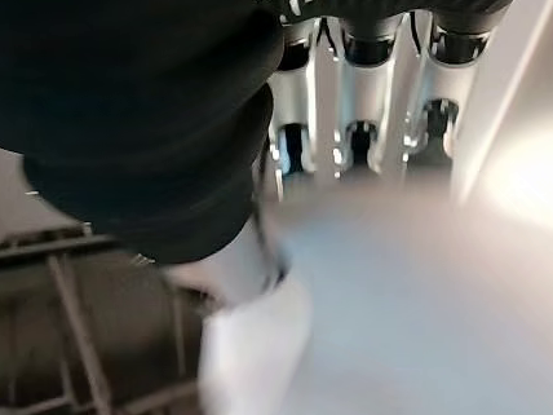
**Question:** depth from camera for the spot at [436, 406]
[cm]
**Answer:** 7.1

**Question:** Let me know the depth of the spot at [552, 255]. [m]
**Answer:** 0.118

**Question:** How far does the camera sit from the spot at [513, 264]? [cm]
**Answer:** 9.7

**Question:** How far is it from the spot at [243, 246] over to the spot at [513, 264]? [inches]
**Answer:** 2.6

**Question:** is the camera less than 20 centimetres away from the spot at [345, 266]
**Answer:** Yes

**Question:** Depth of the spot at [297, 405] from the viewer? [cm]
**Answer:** 7.9

